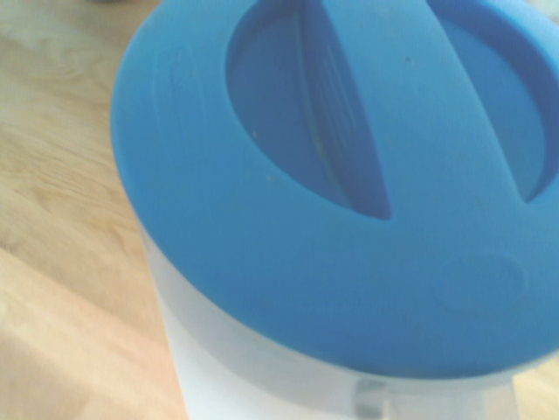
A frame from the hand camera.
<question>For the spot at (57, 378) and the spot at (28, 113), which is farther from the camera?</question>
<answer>The spot at (28, 113).</answer>
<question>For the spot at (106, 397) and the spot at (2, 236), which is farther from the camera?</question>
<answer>The spot at (2, 236).</answer>
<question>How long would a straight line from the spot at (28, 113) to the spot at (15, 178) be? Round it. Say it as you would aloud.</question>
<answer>Eight centimetres.</answer>
